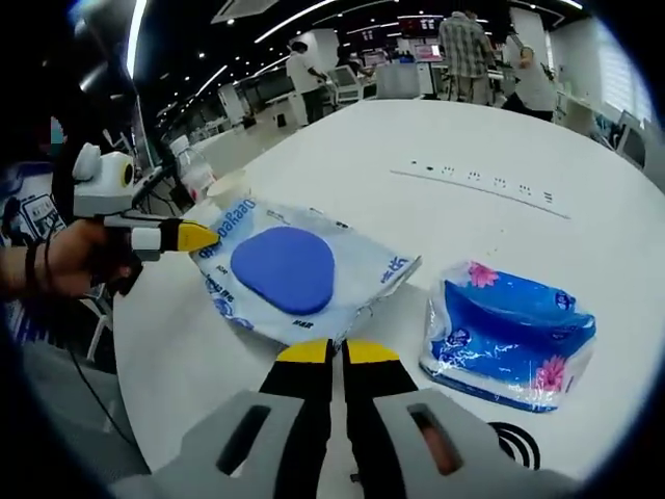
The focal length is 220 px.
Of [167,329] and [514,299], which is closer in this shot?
[514,299]

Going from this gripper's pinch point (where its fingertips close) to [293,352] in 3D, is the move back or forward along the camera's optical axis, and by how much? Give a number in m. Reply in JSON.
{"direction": "back", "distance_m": 0.035}

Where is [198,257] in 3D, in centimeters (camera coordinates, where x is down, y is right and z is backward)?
(1.3, -14.3, -19.6)

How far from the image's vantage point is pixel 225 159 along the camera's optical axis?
65.61 inches

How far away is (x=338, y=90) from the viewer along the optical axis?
2.416m

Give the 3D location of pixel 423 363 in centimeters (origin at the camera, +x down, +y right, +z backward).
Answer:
(8.5, 6.2, -13.2)

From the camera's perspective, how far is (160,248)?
0.542ft

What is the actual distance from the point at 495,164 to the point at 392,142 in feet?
0.705

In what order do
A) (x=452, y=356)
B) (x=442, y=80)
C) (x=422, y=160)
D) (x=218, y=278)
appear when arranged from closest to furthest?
1. (x=452, y=356)
2. (x=218, y=278)
3. (x=422, y=160)
4. (x=442, y=80)

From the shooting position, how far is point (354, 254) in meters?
0.168

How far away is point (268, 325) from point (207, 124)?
6.095 meters

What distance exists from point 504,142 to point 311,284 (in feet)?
1.556

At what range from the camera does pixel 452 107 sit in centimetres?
54.6

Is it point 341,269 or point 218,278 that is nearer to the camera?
point 341,269

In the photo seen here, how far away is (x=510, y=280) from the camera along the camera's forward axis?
148 millimetres

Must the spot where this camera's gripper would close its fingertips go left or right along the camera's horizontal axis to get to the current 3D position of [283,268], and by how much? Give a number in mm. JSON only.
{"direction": "left", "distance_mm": 56}

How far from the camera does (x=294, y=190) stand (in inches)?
14.48

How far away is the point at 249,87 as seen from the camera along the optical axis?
4120mm

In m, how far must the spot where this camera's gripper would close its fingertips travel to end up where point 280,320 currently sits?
0.058

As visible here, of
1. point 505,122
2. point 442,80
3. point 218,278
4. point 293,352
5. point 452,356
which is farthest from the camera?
point 442,80

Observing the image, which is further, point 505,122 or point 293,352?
point 505,122

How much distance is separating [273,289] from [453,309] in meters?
0.136

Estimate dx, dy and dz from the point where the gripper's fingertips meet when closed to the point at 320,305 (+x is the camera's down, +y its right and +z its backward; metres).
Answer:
(-0.014, -0.022, -0.020)

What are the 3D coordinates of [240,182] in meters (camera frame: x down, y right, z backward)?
(-0.086, -0.131, -0.272)

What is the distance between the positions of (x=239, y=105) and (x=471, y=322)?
6132 millimetres

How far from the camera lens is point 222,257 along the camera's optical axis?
0.659 ft

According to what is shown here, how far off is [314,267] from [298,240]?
3.7cm
